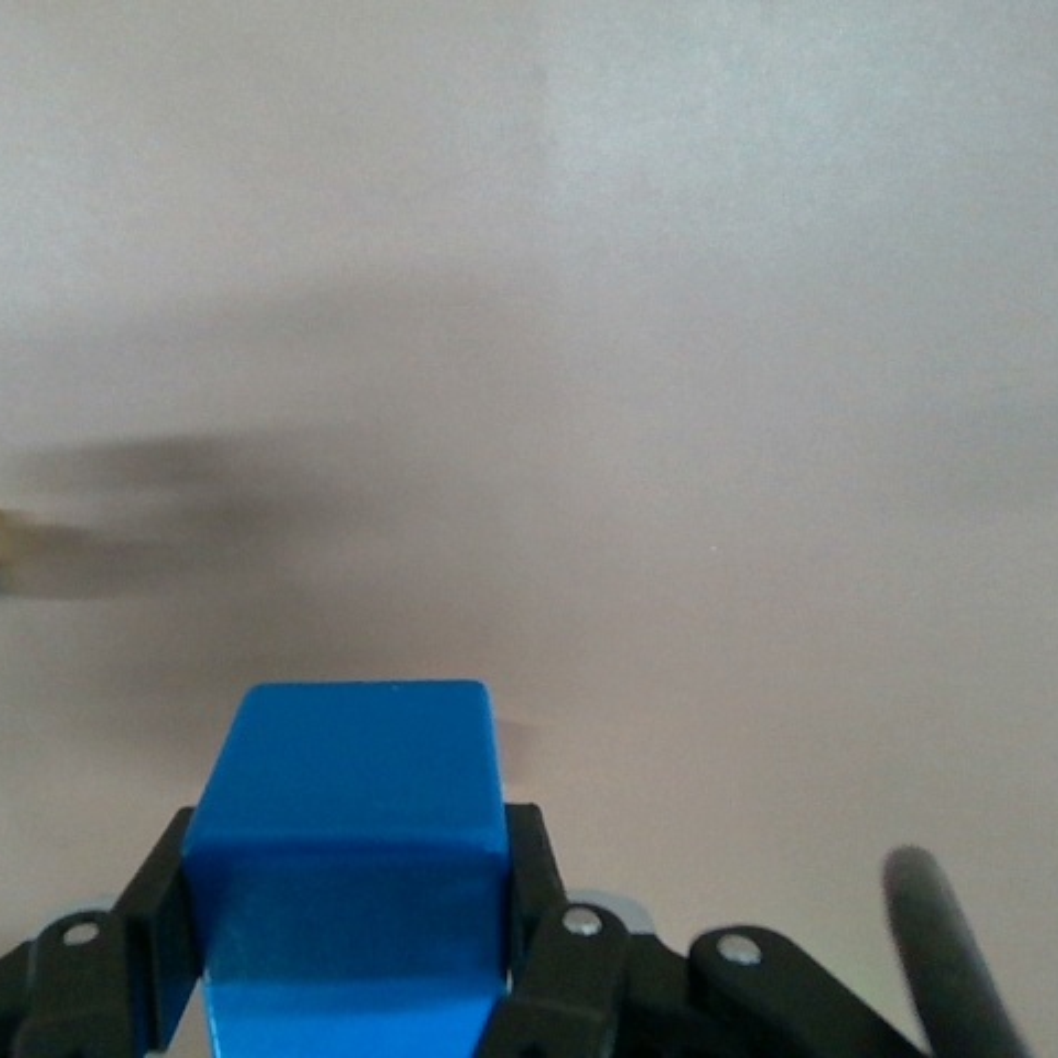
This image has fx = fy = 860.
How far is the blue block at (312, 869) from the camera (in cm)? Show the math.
Actual size ≈ 5.0 cm
Endpoints: (184, 869), (510, 869)
Size in the image = 510 - 184 = 326 px
Distance = focal length · actual size / size in the image = 860 · 5.0 / 326 = 13.2 cm
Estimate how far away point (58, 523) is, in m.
0.566
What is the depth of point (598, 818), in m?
0.607
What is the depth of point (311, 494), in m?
0.541
